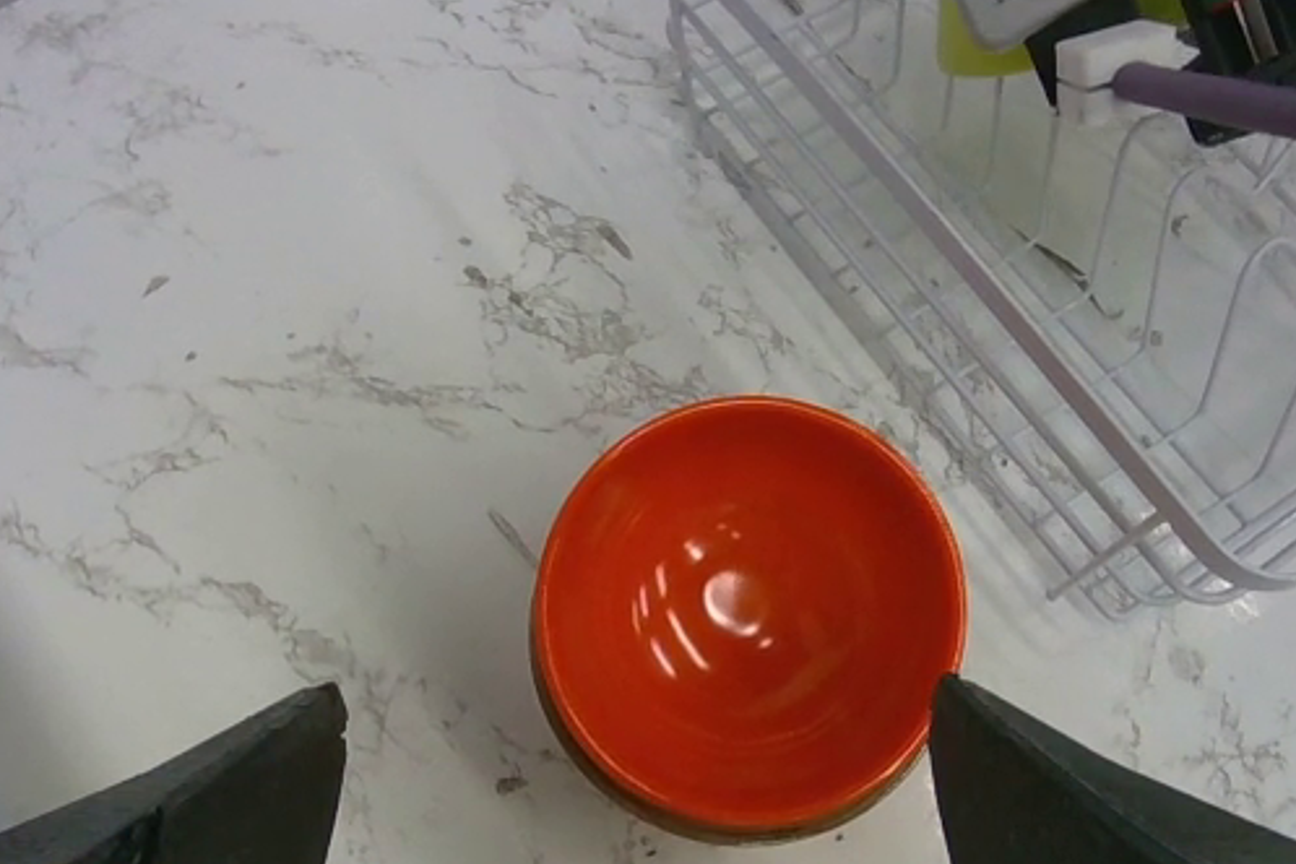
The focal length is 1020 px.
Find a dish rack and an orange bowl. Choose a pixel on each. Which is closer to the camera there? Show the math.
Dish rack: pixel (1177, 347), depth ≈ 40.1 cm
Orange bowl: pixel (748, 615), depth ≈ 28.9 cm
Compare the depths: 28.9 < 40.1
Answer: orange bowl
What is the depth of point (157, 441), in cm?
38.9
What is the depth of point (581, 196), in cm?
42.3
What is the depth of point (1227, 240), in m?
0.417
